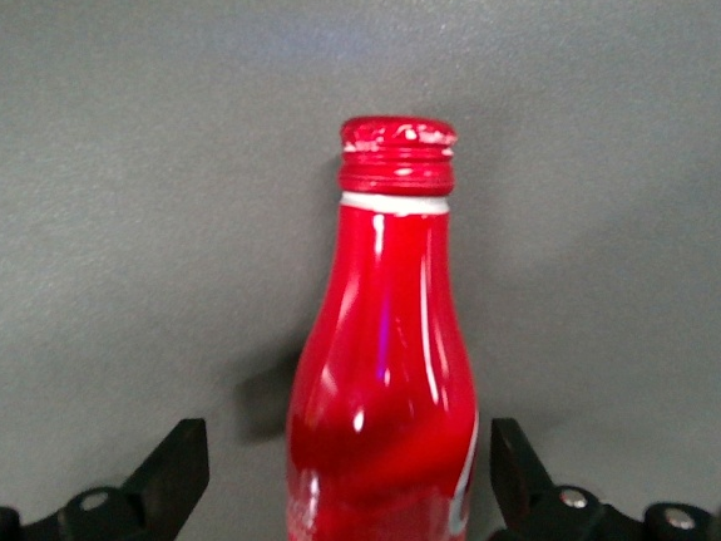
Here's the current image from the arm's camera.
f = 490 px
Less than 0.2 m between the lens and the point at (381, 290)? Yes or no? Yes
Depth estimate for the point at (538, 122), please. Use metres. Approximately 0.142 m
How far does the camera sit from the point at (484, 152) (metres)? Approximately 0.143 m
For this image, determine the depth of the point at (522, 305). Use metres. Approximately 0.153 m
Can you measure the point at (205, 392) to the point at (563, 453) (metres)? Approximately 0.123 m
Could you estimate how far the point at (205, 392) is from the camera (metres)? Approximately 0.158 m
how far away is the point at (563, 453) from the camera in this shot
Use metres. Approximately 0.165 m
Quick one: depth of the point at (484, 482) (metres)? Approximately 0.165 m
